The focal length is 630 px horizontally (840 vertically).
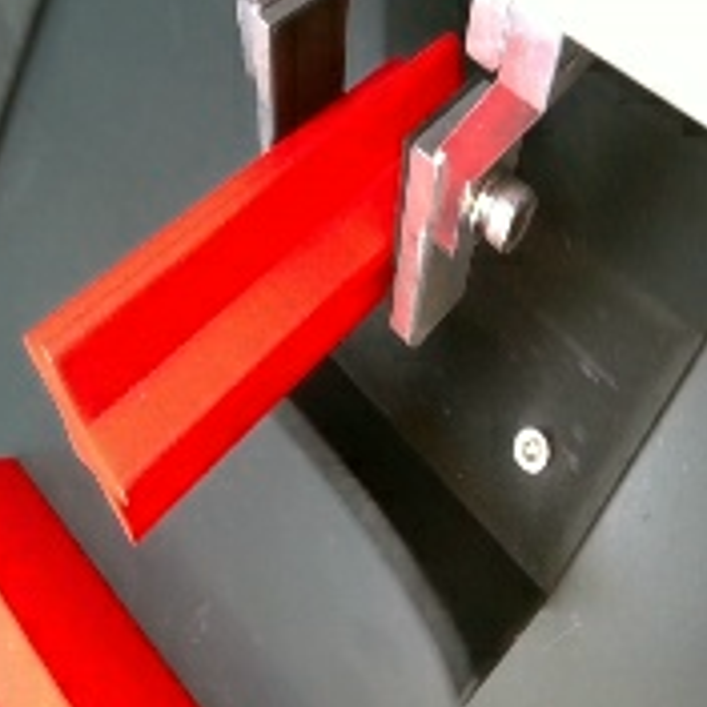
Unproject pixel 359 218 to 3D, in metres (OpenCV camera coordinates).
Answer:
(0.001, -0.022, 0.137)

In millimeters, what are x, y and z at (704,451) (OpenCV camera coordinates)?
(97, 21, 179)

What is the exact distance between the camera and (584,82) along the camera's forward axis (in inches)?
6.45

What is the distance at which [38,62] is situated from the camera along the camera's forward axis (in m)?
0.331

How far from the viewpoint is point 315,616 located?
0.772 ft

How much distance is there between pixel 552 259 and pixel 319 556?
0.378 feet

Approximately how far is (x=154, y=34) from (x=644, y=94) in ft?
0.722

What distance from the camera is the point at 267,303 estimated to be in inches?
4.86

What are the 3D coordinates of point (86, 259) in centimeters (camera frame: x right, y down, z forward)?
(-13.3, -3.5, 30.7)

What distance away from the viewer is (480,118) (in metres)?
0.115

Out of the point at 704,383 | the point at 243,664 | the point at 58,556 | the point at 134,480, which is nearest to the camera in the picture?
the point at 134,480

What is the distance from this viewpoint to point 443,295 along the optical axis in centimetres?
13.4

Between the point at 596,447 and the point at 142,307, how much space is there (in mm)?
135

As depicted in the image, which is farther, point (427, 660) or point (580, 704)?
point (427, 660)

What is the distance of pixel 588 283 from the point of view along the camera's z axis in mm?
189

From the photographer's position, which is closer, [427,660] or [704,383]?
[704,383]

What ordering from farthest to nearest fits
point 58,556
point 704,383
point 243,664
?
1. point 58,556
2. point 243,664
3. point 704,383

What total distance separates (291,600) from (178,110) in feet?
0.551

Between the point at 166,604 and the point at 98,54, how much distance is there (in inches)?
8.04

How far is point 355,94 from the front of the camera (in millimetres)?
142

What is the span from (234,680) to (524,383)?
148 millimetres

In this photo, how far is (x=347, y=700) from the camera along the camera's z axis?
227mm

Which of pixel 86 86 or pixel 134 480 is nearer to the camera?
pixel 134 480
